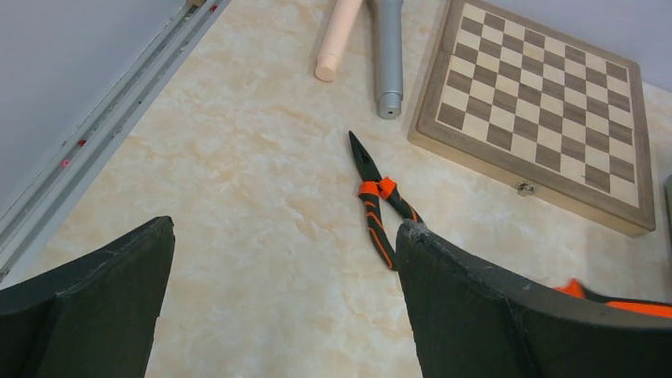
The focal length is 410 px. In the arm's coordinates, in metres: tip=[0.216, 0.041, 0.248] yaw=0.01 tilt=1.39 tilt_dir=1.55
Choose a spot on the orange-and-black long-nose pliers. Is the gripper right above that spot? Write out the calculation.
Orange-and-black long-nose pliers: pixel (378, 187)
Where the gripper would land: (238, 334)
Offset right in the image ≈ 0.138 m
Offset up in the image ≈ 0.149 m
Image right, in the arm's axes = (cos(yaw), sin(yaw)) = (cos(0.01), sin(0.01)) = (1.000, 0.010)
Image up, in the arm's axes = (-sin(yaw), cos(yaw)) = (-0.010, 1.000)
Move = offset right · image right + offset up · image up = 0.138 · (1.000, 0.010) + 0.149 · (-0.010, 1.000) = (0.137, 0.150) m
Target = tip + move = (0.216, 0.041) + (0.137, 0.150) = (0.353, 0.191) m
Distance to move = √(0.137² + 0.150²) = 0.203 m
Lined up (within 0.02 m)? 0.203 ≥ 0.02, so no
